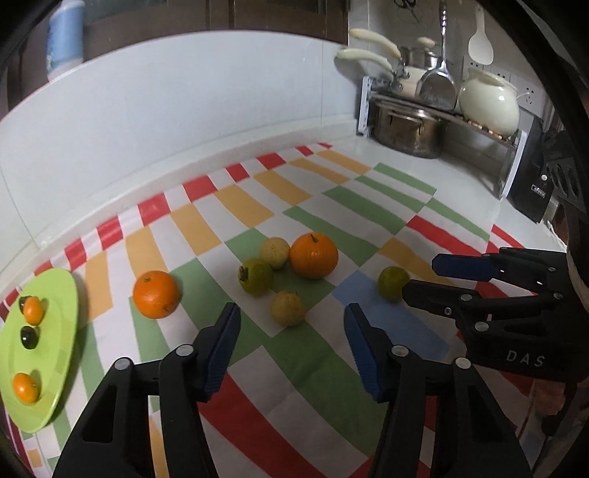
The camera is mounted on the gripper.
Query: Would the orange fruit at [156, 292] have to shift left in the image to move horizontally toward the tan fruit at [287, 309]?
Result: no
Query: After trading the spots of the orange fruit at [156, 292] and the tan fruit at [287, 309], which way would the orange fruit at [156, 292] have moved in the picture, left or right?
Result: right
